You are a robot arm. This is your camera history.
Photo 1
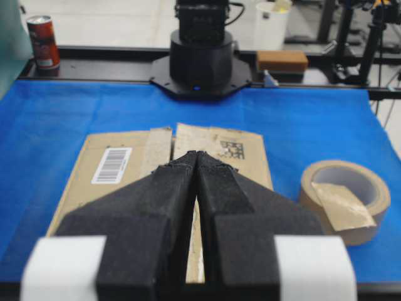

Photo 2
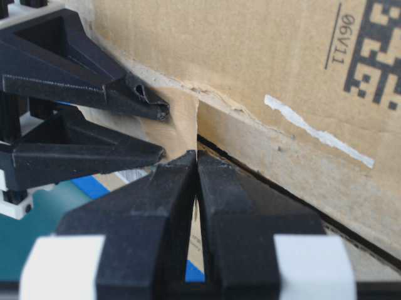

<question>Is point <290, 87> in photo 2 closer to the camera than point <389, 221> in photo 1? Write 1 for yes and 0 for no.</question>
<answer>1</answer>
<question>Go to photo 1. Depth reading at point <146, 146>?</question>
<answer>448 millimetres</answer>
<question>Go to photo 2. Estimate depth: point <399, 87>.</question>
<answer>96 millimetres</answer>
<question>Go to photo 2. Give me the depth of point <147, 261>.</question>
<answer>63 millimetres</answer>
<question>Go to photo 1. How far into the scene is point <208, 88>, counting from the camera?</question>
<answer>770 millimetres</answer>
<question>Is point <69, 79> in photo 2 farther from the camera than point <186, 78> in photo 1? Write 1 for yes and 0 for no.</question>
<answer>0</answer>
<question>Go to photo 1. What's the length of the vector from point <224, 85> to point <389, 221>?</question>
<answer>401 millimetres</answer>
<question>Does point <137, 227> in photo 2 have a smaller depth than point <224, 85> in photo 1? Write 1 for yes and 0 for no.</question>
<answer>1</answer>
